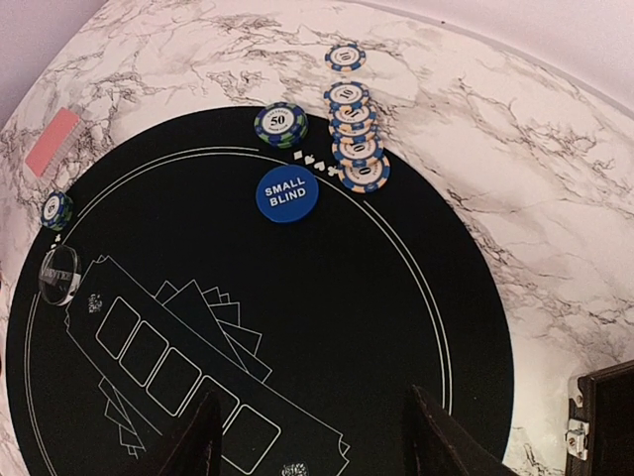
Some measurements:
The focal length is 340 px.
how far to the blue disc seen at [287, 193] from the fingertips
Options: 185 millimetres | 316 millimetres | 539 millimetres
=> 185 millimetres
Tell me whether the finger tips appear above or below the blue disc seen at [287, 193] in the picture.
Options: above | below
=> below
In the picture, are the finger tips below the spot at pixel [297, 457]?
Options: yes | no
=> no
